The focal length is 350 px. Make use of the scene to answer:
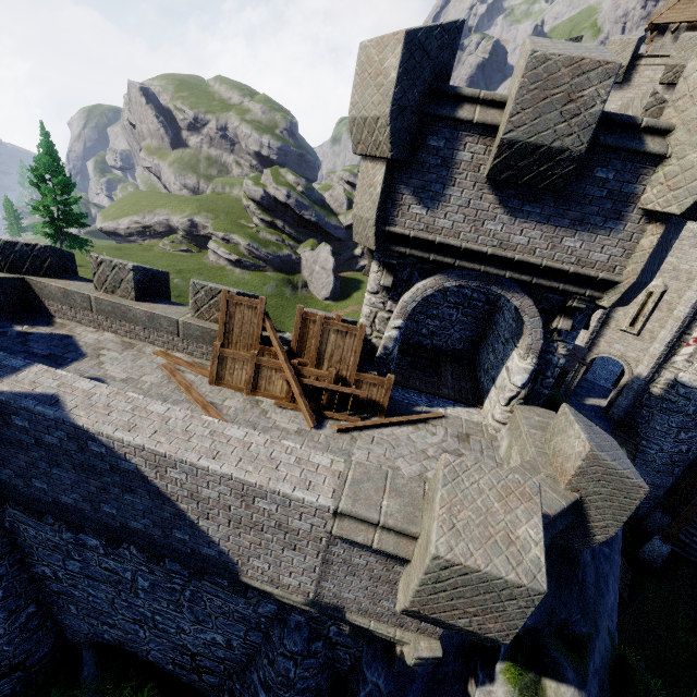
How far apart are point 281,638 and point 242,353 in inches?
247

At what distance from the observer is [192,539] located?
619 cm

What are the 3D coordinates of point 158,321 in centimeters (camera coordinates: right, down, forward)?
(-513, -72, 940)

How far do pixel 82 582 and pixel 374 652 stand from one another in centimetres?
765

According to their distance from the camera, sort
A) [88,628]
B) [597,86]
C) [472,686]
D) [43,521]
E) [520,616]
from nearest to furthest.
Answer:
1. [520,616]
2. [597,86]
3. [472,686]
4. [43,521]
5. [88,628]

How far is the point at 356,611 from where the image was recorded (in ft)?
19.8

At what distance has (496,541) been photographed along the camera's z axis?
424 centimetres

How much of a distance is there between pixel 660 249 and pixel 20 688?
1917 centimetres

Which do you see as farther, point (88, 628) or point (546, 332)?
point (88, 628)

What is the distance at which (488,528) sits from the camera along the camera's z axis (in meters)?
4.33

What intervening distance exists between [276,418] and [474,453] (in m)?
4.71

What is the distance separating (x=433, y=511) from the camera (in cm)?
449

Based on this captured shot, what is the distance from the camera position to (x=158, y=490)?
5820mm

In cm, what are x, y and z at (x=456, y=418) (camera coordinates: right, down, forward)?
(288, 187, 926)

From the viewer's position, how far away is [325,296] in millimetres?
58000

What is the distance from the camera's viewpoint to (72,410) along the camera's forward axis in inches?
226

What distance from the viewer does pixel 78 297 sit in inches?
381

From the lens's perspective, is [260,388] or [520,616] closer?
[520,616]

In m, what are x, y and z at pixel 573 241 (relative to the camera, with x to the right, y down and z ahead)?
(4.29, -2.05, 6.65)

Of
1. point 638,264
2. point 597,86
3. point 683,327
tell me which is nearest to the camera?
point 597,86

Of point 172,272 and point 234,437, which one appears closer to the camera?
point 234,437

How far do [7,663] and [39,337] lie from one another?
28.9 ft

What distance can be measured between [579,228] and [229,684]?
13733 millimetres
